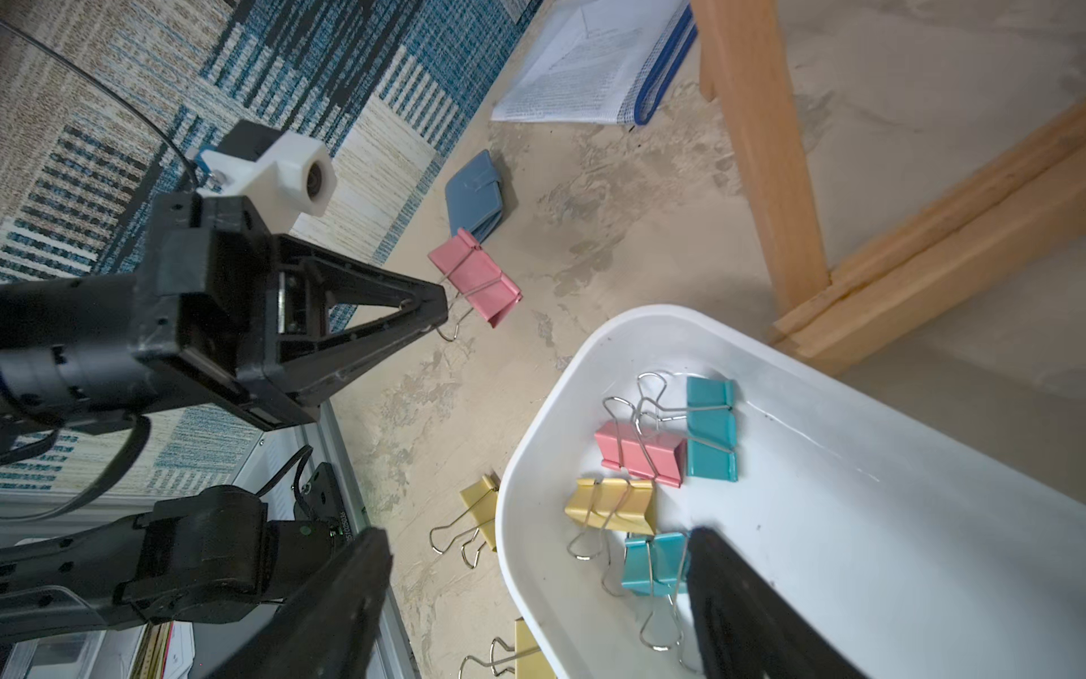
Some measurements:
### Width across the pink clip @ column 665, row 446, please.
approximately 2.7 centimeters

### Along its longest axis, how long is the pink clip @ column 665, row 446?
approximately 5.3 centimeters

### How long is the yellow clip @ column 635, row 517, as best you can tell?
approximately 5.4 centimeters

